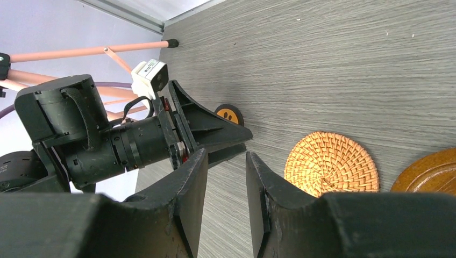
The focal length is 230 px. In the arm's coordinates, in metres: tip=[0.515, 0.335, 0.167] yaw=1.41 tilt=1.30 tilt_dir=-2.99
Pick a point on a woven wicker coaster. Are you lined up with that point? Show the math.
Woven wicker coaster: at (331, 164)
Going straight down, the gripper lands at: (326, 170)
Error right in the image ≈ 0.006 m
Error up in the image ≈ 0.006 m
Image right, in the arm's axes = (cos(yaw), sin(yaw)) = (cos(1.41), sin(1.41)) = (0.160, 0.987)
Image up, in the arm's axes = (-sin(yaw), cos(yaw)) = (-0.987, 0.160)
Move = error right × image right + error up × image up = 0.006 × (0.160, 0.987) + 0.006 × (-0.987, 0.160) = (-0.005, 0.007) m
New position = tip + move = (0.515, 0.335) + (-0.005, 0.007) = (0.510, 0.342) m
Length of the move = √((-0.005)² + 0.007²) = 0.009 m
Lined up (within 0.02 m)? 0.009 < 0.02, so yes
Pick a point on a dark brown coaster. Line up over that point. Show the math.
Dark brown coaster: at (430, 172)
Going straight down, the gripper lands at: (326, 170)
Error right in the image ≈ 0.082 m
Error up in the image ≈ -0.008 m
Image right, in the arm's axes = (cos(yaw), sin(yaw)) = (cos(1.41), sin(1.41)) = (0.160, 0.987)
Image up, in the arm's axes = (-sin(yaw), cos(yaw)) = (-0.987, 0.160)
Move = error right × image right + error up × image up = 0.082 × (0.160, 0.987) + (-0.008) × (-0.987, 0.160) = (0.021, 0.080) m
New position = tip + move = (0.515, 0.335) + (0.021, 0.080) = (0.536, 0.415) m
Length of the move = √(0.021² + 0.080²) = 0.083 m
Lined up before moving (within 0.02 m)? 0.083 ≥ 0.02, so no
